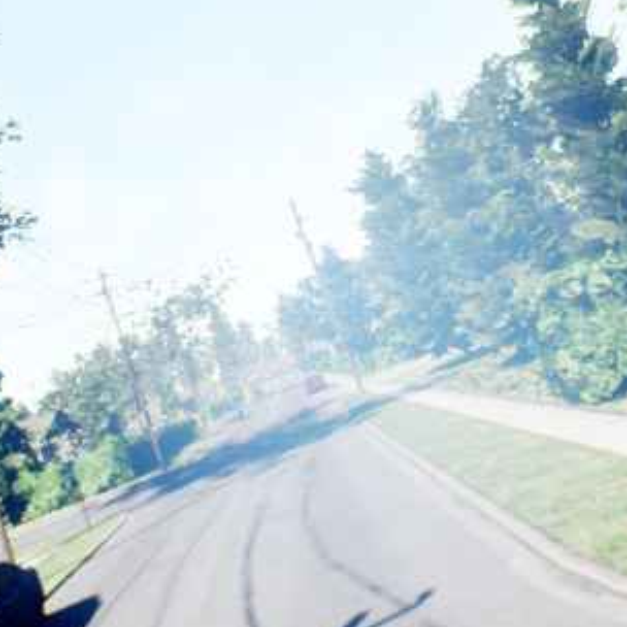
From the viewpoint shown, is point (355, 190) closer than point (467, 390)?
No

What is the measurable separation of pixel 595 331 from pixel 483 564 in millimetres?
7261

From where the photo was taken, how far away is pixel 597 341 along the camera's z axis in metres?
13.5

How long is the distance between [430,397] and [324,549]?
46.8 ft

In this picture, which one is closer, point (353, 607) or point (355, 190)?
point (353, 607)

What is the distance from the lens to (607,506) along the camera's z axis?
794 cm

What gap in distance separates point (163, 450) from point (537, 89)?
37.6 m

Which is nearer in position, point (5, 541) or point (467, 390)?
point (5, 541)

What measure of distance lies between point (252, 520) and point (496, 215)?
1513 cm

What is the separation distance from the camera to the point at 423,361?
46606 millimetres

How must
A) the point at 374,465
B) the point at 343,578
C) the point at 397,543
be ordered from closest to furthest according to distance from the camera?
1. the point at 343,578
2. the point at 397,543
3. the point at 374,465

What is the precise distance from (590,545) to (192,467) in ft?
94.1

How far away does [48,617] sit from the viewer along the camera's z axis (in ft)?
45.4

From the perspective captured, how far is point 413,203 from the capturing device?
1388 inches

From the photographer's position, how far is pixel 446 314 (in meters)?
35.0

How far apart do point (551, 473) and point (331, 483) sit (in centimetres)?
716

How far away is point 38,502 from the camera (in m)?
38.0

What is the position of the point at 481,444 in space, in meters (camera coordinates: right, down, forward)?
(3.40, 2.58, 13.65)

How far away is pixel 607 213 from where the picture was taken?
20938 millimetres

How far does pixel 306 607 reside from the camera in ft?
29.0

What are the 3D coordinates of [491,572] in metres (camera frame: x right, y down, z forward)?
(2.00, 2.84, 7.70)

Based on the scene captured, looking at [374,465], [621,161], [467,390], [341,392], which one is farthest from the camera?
[341,392]

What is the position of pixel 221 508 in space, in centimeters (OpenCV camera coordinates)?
(-249, 521, 1865)
